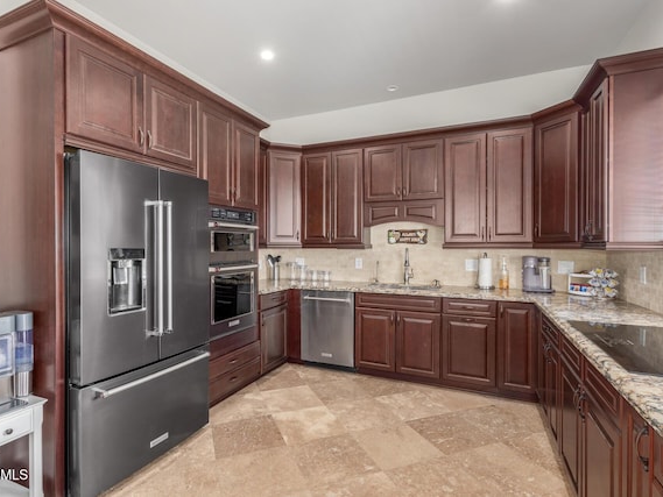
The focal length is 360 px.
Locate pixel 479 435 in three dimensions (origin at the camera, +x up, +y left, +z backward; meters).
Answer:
(-1.32, -1.04, -2.58)

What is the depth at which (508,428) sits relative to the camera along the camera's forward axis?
268cm

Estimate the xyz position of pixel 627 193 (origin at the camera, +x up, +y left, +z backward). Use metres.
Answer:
(0.33, -1.77, -2.23)

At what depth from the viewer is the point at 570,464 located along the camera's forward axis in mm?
1924

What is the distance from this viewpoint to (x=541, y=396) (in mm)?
2785

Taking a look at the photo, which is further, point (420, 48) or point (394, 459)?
point (420, 48)

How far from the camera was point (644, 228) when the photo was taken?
7.24 ft

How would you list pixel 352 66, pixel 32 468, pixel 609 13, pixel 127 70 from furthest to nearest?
pixel 352 66 → pixel 609 13 → pixel 127 70 → pixel 32 468

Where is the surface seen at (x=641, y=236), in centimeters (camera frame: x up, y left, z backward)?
(7, -183, -221)

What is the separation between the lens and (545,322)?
103 inches

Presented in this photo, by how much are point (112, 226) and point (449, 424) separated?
104 inches

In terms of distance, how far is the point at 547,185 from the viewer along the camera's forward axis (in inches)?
125

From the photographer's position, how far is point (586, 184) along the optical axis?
271 centimetres

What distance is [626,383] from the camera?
118 cm

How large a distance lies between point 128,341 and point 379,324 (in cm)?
230

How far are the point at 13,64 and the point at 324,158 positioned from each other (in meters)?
2.75

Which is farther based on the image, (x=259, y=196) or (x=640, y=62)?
(x=259, y=196)

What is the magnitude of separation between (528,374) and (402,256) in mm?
1638

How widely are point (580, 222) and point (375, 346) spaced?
204 centimetres

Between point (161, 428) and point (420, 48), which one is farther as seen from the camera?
point (420, 48)

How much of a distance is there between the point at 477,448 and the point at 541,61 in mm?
3112

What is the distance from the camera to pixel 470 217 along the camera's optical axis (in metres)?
3.54

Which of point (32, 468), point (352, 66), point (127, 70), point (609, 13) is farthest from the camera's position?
point (352, 66)
